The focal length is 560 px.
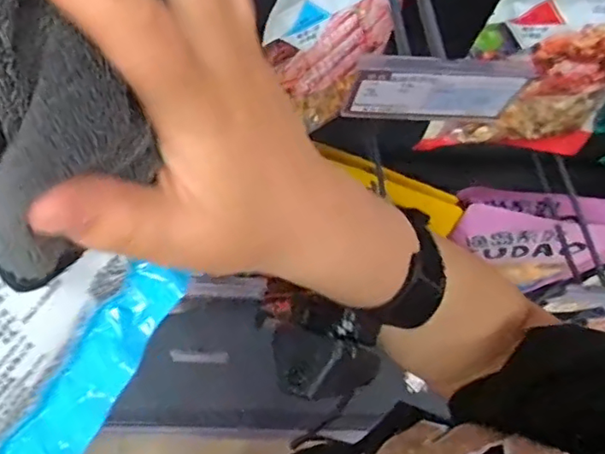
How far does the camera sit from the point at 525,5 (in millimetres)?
427

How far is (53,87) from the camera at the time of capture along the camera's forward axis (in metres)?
0.13

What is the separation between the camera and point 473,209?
652 mm

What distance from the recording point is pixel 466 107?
286 millimetres

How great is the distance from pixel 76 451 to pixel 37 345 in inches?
1.85

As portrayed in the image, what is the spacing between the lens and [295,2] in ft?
1.25

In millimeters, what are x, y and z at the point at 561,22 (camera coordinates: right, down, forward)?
(196, -160, 446)

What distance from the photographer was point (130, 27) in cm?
12.9

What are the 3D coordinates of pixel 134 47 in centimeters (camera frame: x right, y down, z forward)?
(-4.3, -4.5, 13.3)

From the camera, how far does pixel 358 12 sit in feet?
1.43

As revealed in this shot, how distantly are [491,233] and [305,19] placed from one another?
14.95 inches

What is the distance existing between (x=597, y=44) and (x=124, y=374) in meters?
0.46

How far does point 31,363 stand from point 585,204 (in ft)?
2.20

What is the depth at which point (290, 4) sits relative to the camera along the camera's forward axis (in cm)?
37.8

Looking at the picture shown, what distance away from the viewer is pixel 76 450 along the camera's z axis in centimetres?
18.5

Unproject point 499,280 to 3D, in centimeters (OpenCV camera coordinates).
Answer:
(11.4, 2.9, 36.0)
